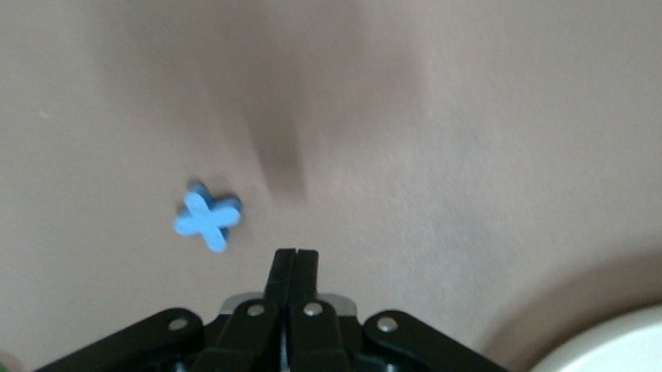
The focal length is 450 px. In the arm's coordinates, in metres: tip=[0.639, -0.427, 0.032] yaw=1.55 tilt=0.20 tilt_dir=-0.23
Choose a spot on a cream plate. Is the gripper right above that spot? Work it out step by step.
Cream plate: at (632, 354)
Spot straight below the gripper: (304, 235)
Error right in the picture ≈ 0.147 m
Error up in the picture ≈ -0.051 m
Picture right, in the arm's axes = (cos(yaw), sin(yaw)) = (cos(1.55), sin(1.55)) = (0.021, 1.000)
Picture up, in the arm's axes = (-sin(yaw), cos(yaw)) = (-1.000, 0.021)
Move = error right * picture right + error up * picture up = 0.147 * (0.021, 1.000) + (-0.051) * (-1.000, 0.021) = (0.054, 0.146) m
New position = tip + move = (0.639, -0.427) + (0.054, 0.146) = (0.693, -0.281) m
Distance to move = sqrt(0.054^2 + 0.146^2) = 0.156 m
Lined up (within 0.02 m)? 0.156 >= 0.02, so no
